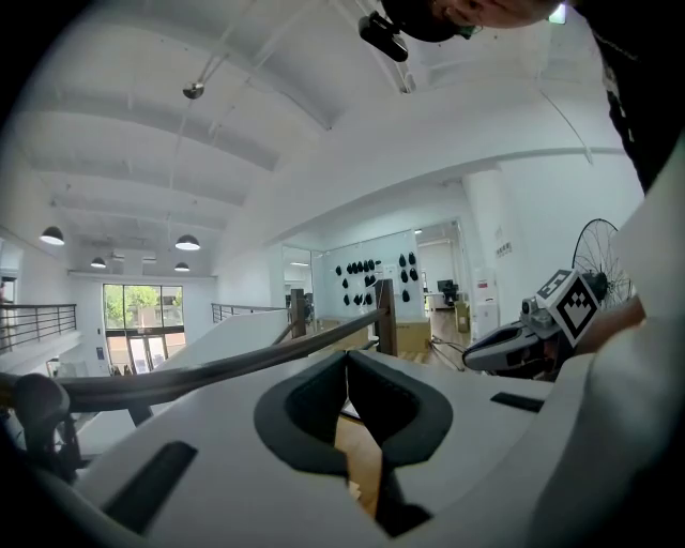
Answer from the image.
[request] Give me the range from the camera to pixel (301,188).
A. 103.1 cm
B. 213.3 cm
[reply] B
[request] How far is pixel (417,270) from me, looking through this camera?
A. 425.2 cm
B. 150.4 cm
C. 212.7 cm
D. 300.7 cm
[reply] D
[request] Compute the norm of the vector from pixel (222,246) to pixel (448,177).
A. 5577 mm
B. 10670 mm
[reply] A
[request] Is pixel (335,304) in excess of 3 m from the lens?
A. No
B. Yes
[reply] B
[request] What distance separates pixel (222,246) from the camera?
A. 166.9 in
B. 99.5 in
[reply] A
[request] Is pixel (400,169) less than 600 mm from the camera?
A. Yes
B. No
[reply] B
